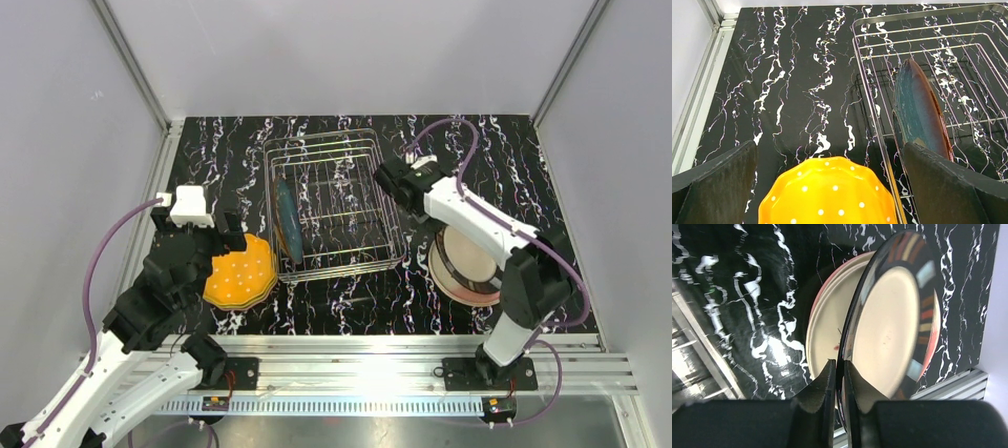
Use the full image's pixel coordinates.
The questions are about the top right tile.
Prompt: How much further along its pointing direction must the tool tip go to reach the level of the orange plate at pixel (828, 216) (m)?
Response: approx. 0.04 m

